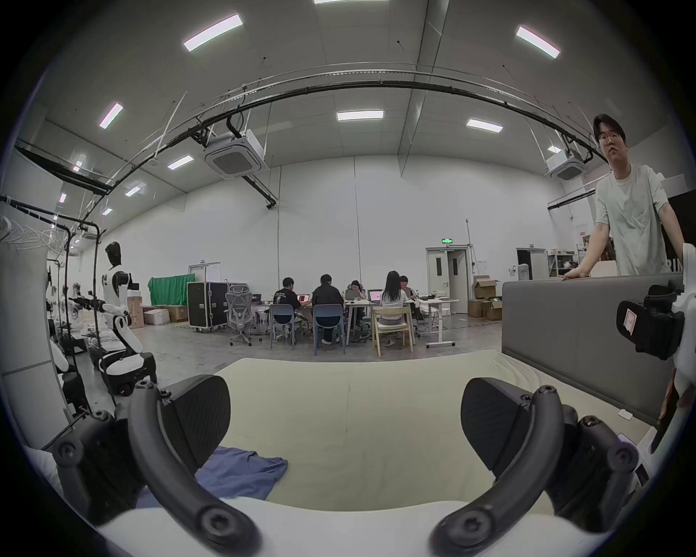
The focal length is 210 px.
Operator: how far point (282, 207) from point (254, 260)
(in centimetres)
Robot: I get 200.8 centimetres.
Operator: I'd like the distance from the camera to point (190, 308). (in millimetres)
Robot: The depth is 4275 millimetres.
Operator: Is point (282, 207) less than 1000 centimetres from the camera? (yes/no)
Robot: Yes
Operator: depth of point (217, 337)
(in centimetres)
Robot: Approximately 399.4 centimetres.
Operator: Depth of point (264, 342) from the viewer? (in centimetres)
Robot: Looks like 380.8 centimetres.
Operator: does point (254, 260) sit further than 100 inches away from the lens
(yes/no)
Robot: Yes
